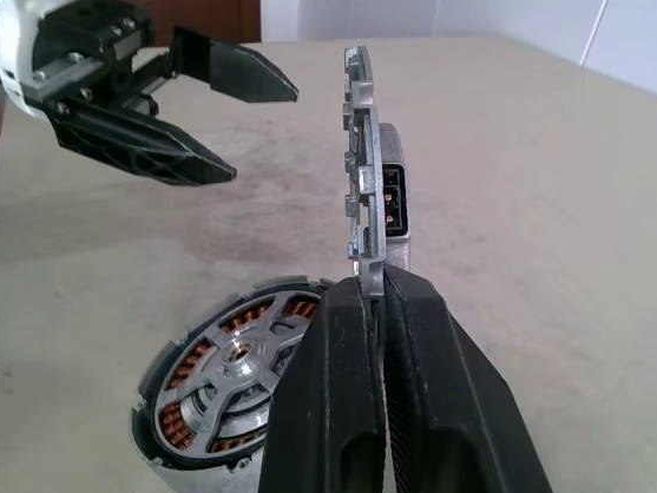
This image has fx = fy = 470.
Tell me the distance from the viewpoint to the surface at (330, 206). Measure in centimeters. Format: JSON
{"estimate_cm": 31.1}
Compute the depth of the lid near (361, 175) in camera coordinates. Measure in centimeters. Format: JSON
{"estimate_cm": 9.8}
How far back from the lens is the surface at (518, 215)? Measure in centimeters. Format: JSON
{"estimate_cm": 31.5}
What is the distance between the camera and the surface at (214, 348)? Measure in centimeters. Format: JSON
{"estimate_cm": 16.5}
